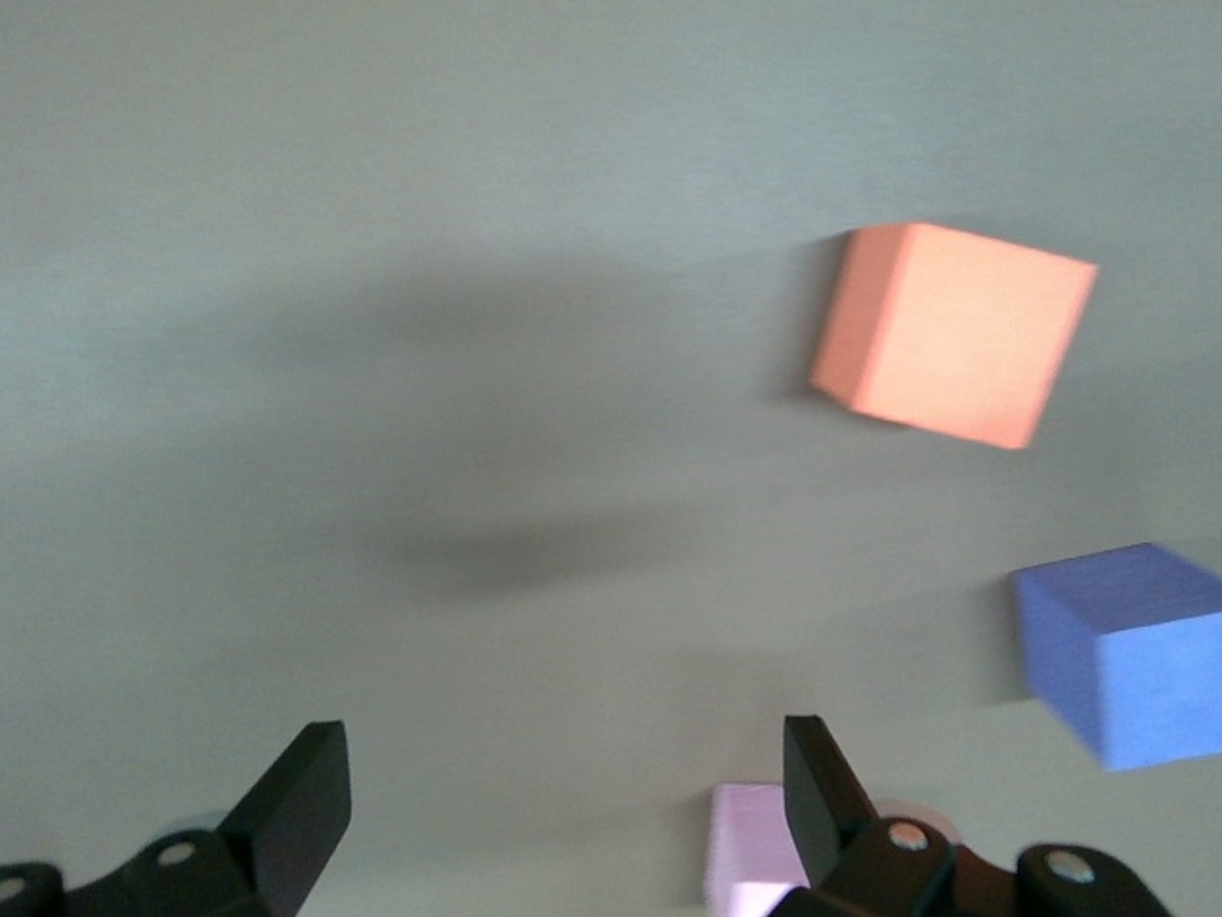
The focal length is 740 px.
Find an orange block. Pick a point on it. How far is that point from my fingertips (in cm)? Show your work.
Where the fingertips would meet: at (567, 730), depth ≈ 16.4 cm
Orange block: at (953, 331), depth ≈ 25.0 cm
Forward = object depth − fingertip depth = 25.0 − 16.4 = 8.6 cm
Right of the fingertips ≈ 12.6 cm
Down from the fingertips ≈ -10.4 cm
Total distance = √(forward² + right² + down²) = √(8.6² + 12.6² + (-10.4)²) = 18.5 cm
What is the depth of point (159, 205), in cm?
27.9
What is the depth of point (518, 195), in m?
0.280
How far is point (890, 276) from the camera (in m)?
0.249
